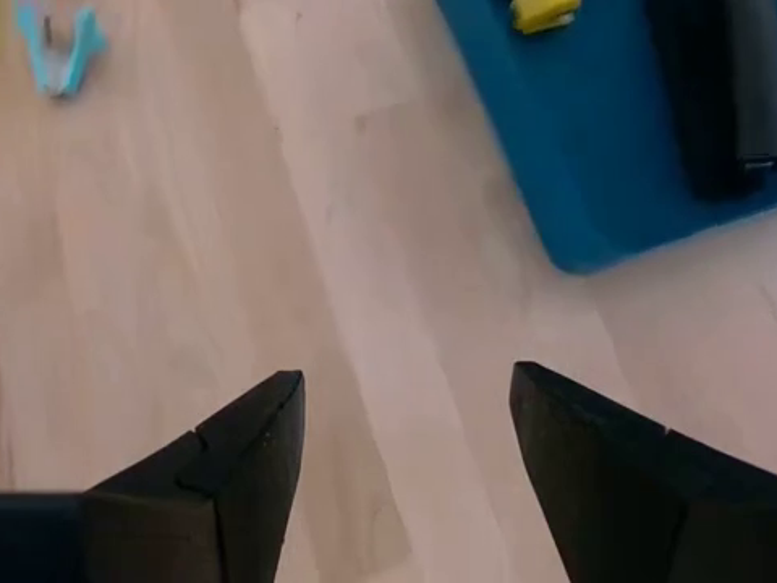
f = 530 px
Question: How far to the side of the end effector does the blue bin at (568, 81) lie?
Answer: From here, 12.5 centimeters right.

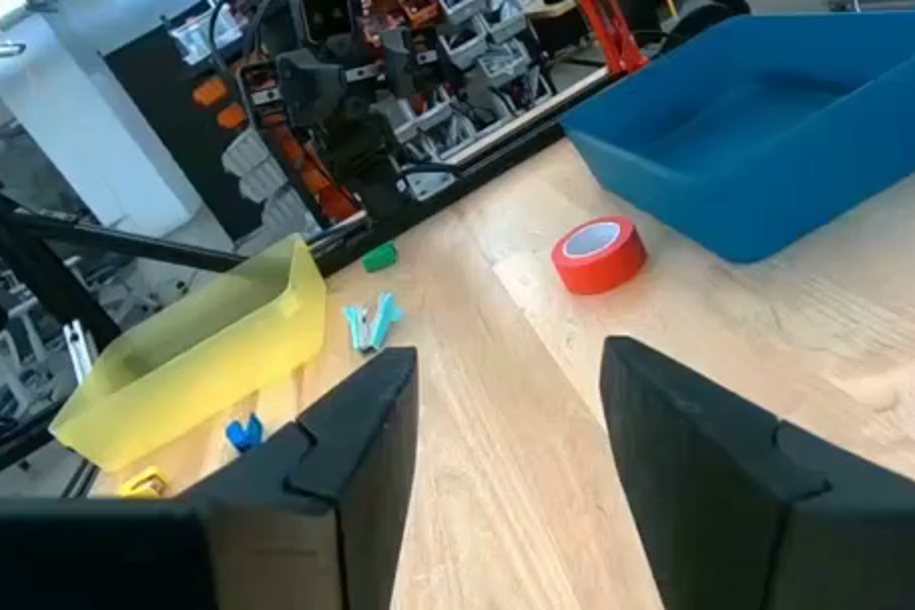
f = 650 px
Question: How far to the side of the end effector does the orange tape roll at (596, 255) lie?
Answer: From here, 8.9 centimeters right.

